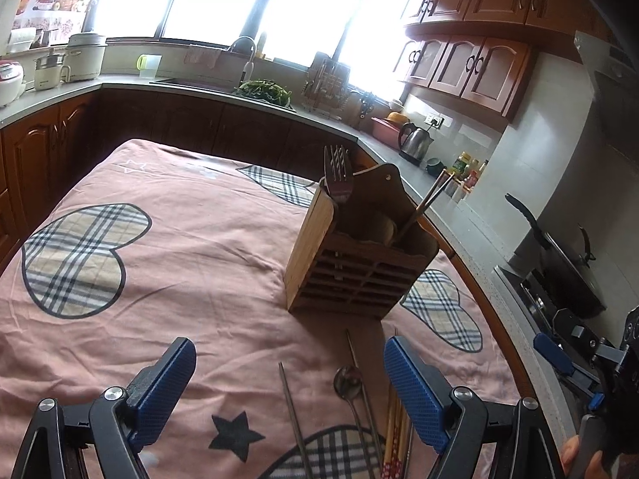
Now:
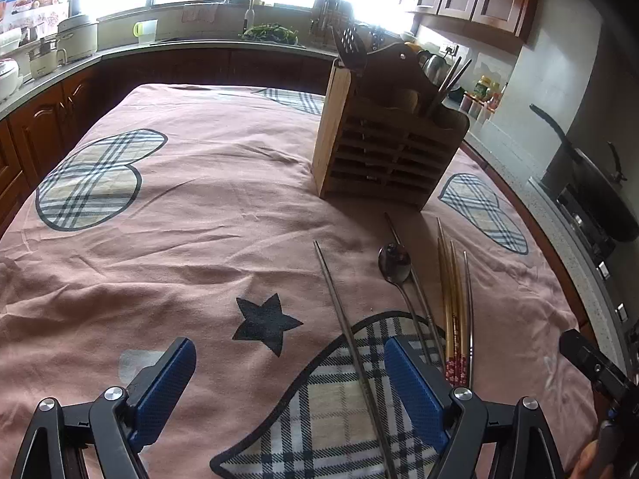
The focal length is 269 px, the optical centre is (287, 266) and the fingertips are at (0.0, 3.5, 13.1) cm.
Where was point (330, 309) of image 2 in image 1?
[288, 424]
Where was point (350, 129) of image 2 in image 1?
[324, 260]
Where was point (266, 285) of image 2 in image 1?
[236, 403]
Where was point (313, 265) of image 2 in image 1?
[276, 385]
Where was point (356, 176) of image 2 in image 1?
[324, 296]
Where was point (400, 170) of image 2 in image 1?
[366, 291]
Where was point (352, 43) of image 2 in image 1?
[341, 168]
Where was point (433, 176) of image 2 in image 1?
[397, 294]
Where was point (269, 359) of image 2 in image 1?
[237, 464]
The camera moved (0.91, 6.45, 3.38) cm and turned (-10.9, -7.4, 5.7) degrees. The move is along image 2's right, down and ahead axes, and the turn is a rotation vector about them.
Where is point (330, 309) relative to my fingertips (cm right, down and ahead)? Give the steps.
Same point in image 1: (288, 424)
Lens distortion: too large to triangulate
Estimated depth ~ 19.1 cm
Right of the camera = (x - centre x) * depth / focal length = (330 - 287) * 19.1 / 269 = 3.1 cm
Down from the camera = (y - centre y) * depth / focal length = (309 - 266) * 19.1 / 269 = 3.1 cm
From the fingertips = (right, down, depth) - fingertips = (3.1, 3.1, 19.1) - (0.0, 3.5, 13.1) = (3.1, -0.4, 6.0) cm
Between the fingers? no
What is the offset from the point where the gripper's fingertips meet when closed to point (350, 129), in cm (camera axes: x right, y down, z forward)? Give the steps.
Same point in image 1: (324, 260)
Lens distortion: too large to triangulate
Estimated depth ~ 21.7 cm
Right of the camera ~ 5.7 cm
Down from the camera ~ -12.5 cm
From the fingertips = (right, down, depth) - fingertips = (5.7, -12.5, 21.7) - (0.0, 3.5, 13.1) = (5.7, -16.0, 8.6) cm
Between the fingers? no
